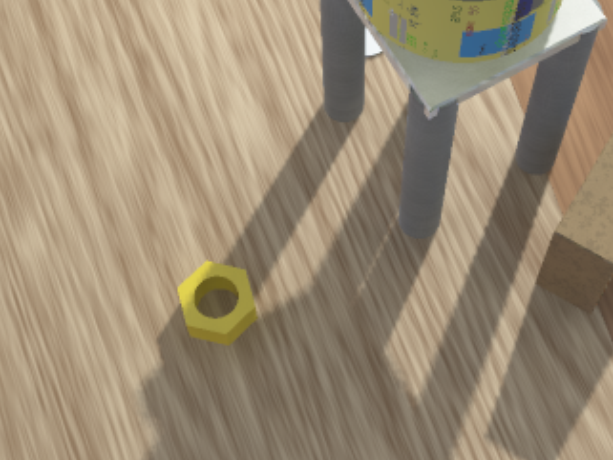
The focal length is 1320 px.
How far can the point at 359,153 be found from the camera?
2.144 ft

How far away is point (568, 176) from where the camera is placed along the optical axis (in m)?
0.645

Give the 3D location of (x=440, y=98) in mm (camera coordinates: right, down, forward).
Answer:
(52, -51, 511)

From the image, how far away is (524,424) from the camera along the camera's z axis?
59.8 centimetres

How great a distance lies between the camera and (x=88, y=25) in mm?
686

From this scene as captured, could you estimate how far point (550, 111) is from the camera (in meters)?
0.585

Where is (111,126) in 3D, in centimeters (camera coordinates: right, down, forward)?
(-9.6, -5.1, 66.3)

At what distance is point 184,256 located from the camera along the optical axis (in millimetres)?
635

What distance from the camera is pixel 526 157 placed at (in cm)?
63.4

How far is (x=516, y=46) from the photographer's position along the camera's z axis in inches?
20.02

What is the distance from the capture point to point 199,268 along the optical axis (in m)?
0.615
